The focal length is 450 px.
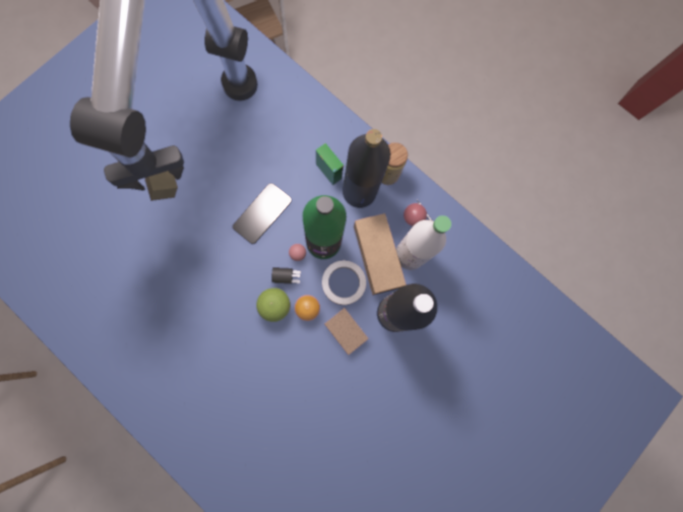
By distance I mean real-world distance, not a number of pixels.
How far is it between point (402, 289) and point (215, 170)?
588 mm

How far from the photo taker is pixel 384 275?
3.399 feet

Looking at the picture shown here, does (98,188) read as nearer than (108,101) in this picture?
No

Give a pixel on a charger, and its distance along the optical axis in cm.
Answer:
[284,275], 104.0 cm

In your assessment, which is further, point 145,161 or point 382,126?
point 382,126

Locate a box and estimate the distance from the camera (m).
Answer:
(378, 254), 1.045 m

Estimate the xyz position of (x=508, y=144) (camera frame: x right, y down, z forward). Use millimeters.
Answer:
(813, -541, 2185)

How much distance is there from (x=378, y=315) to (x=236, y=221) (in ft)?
1.361

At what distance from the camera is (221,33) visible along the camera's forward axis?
91.8 cm

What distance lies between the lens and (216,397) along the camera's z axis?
102.3cm

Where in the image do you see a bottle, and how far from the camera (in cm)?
(408, 309), 80.8 cm

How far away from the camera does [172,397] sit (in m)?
1.018

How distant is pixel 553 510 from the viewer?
101.2 centimetres

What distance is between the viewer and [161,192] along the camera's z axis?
0.855m

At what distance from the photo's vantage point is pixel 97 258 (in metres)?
1.070

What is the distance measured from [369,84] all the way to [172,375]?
1718mm

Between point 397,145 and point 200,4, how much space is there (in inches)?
19.22

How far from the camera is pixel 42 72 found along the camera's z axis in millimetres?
1154

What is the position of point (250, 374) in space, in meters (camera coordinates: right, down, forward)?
(-0.212, 0.276, 1.036)

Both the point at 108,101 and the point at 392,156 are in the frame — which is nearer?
the point at 108,101
